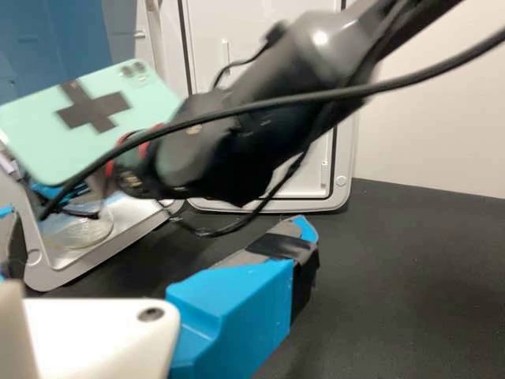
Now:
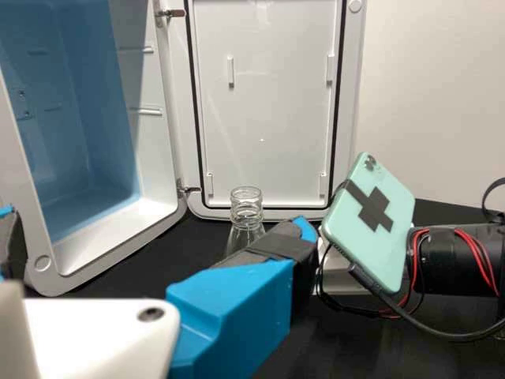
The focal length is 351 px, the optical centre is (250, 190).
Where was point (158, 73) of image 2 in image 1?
[151, 58]
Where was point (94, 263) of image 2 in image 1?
[87, 256]
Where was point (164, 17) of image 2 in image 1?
[156, 1]
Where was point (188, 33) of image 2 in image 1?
[181, 14]
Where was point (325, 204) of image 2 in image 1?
[326, 194]
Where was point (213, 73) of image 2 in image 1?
[208, 58]
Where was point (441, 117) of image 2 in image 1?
[448, 101]
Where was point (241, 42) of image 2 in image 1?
[236, 24]
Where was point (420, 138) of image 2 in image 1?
[426, 124]
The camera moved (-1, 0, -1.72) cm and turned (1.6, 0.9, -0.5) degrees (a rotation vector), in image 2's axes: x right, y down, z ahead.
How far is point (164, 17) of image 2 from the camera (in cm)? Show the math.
In image 1: (156, 1)
Lens distortion: small
Corrected for the turn = (156, 1) rotated by (-1.6, -0.9, 0.5) degrees = (153, 12)
Parallax in x = 153 - 164 = -11 px
Pixels from centre = 153 - 250 = -97 px
Depth = (focal length * move right - pixels from centre * move ahead) / parallax = (351 * (-1) - (-97) * (-1.72)) / (-11) = (-351 - 166.84) / (-11) = -517.84 / (-11) = 47.1 cm
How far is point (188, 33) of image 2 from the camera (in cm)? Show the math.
In image 1: (181, 14)
Lens distortion: small
Corrected for the turn = (181, 14) rotated by (-1.6, -0.9, 0.5) degrees = (178, 25)
Parallax in x = 178 - 188 = -10 px
Pixels from centre = 178 - 250 = -72 px
Depth = (focal length * move right - pixels from centre * move ahead) / parallax = (351 * (-1) - (-72) * (-1.72)) / (-10) = (-351 - 123.84) / (-10) = -474.84 / (-10) = 47.5 cm
